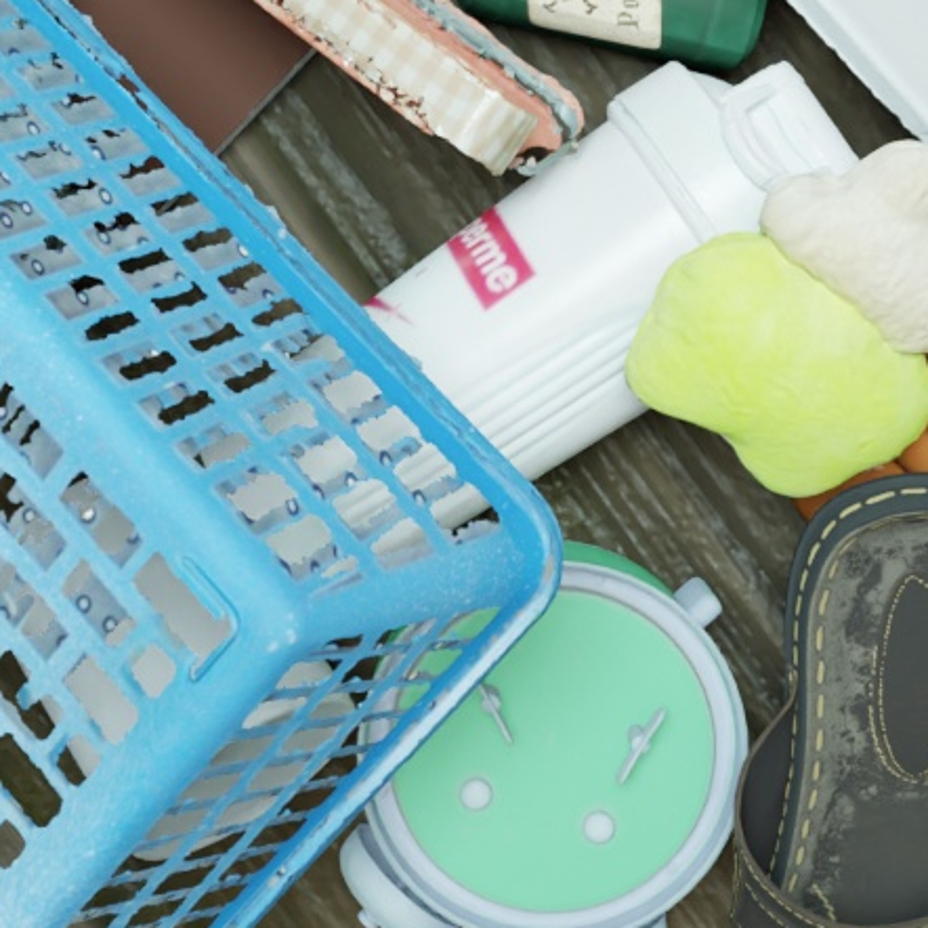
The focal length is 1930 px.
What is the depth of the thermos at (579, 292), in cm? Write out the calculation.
Edges: (454, 405), (820, 102)
Physical size parallel to the image plane ≈ 15.1 cm
Size in the image = sqrt((820 - 454)^2 + (405 - 102)^2) = 475 px
Depth = focal length * physical size / size in the image = 1930 * 15.1 / 475 = 61.4 cm
